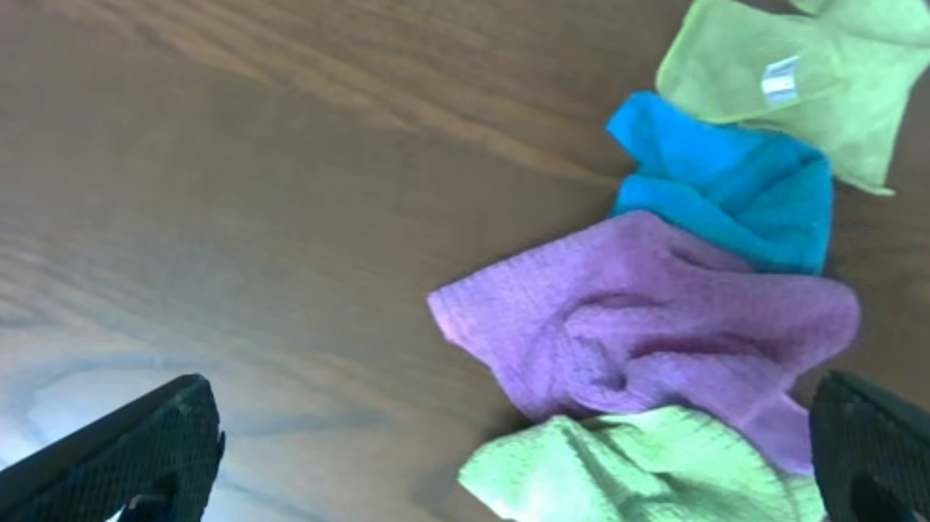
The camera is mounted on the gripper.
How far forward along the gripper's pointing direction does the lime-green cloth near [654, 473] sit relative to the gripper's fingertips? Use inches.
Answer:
7.0in
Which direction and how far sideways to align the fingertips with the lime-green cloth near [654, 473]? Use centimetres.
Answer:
8.3cm to the right
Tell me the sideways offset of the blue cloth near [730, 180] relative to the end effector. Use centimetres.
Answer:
15.3cm to the right
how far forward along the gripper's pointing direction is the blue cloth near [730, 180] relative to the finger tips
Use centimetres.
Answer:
31.6cm
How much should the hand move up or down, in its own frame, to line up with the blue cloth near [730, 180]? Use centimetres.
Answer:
9.4cm down
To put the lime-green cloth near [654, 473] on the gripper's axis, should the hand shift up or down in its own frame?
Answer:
down
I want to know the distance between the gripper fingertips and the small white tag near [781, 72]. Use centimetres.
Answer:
40.2cm
